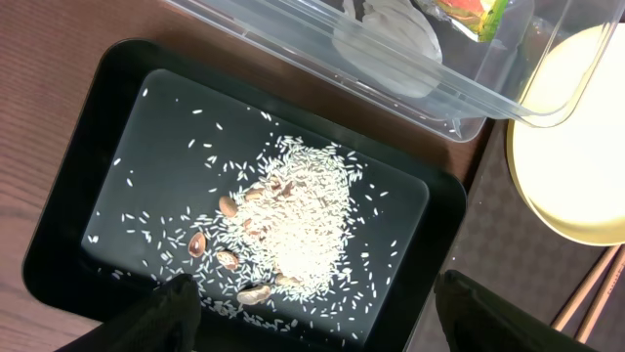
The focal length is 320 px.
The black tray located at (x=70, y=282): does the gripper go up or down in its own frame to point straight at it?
Down
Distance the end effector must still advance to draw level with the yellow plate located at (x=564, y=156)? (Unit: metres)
0.19 metres
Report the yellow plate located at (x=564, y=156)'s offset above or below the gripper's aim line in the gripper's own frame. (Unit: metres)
Down by 0.04 metres
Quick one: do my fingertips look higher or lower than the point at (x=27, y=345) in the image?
Higher
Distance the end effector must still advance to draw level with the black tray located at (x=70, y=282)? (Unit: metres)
0.10 metres
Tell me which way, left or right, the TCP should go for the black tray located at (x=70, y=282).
Left
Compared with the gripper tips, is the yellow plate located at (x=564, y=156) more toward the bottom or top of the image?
Top
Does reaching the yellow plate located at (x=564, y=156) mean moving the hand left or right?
Right
